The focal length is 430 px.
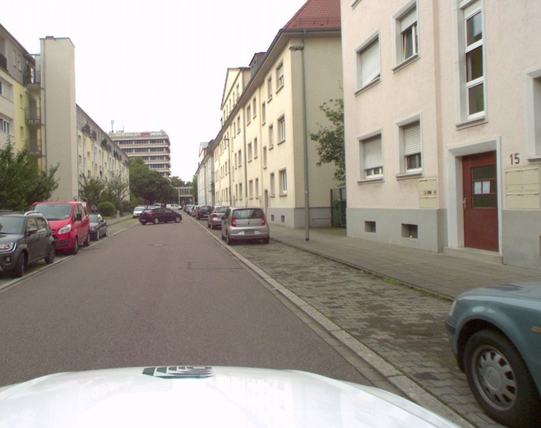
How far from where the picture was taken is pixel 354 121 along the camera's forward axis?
643 inches

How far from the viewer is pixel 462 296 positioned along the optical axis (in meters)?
3.71

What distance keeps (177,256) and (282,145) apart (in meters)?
14.1

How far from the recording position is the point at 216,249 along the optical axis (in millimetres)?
14831

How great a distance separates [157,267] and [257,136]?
77.3 feet

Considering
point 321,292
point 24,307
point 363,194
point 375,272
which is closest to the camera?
point 24,307

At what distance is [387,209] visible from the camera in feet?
46.2

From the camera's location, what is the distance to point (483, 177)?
1186 cm

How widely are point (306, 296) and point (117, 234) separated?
19.3 meters

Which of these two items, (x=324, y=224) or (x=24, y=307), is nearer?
(x=24, y=307)

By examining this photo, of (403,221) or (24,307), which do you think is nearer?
(24,307)

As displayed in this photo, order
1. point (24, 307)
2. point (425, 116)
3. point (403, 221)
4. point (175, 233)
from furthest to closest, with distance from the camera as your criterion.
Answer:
point (175, 233), point (403, 221), point (425, 116), point (24, 307)

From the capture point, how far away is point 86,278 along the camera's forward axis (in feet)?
28.7

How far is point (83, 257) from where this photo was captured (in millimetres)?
12843

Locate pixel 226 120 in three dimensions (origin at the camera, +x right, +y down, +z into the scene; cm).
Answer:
(-542, -1078, 4958)

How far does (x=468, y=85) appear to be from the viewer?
11.0 metres

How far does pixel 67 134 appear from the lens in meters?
33.8

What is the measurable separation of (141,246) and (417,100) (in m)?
10.2

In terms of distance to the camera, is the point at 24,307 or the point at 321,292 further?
the point at 321,292

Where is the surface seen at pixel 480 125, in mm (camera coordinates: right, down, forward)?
(4311, -1891, 10393)

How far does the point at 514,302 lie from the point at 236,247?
12465 mm

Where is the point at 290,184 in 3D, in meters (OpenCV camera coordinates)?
(0.85, -1.61, 24.09)

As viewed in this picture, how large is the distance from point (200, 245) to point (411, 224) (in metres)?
7.40
